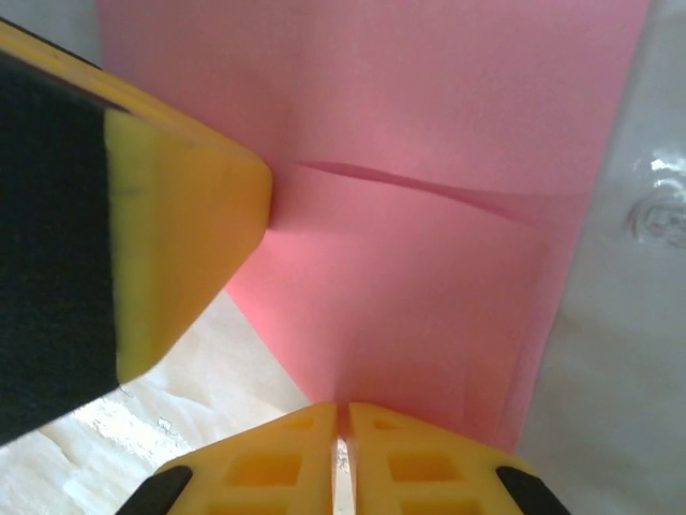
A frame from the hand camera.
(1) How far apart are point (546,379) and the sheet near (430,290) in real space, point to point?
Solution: I'd say 25 mm.
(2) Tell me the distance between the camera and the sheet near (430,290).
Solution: Approximately 75 mm.
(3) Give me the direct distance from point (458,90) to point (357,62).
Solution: Roughly 17 mm in a straight line.
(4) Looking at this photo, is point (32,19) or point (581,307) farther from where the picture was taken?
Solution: Point (32,19) sits farther back.
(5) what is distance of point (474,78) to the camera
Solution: Depth: 62 mm.
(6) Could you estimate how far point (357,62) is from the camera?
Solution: Somewhere near 68 mm.
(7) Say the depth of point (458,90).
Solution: Maybe 63 mm.
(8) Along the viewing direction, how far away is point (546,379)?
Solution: Somewhere near 73 mm.
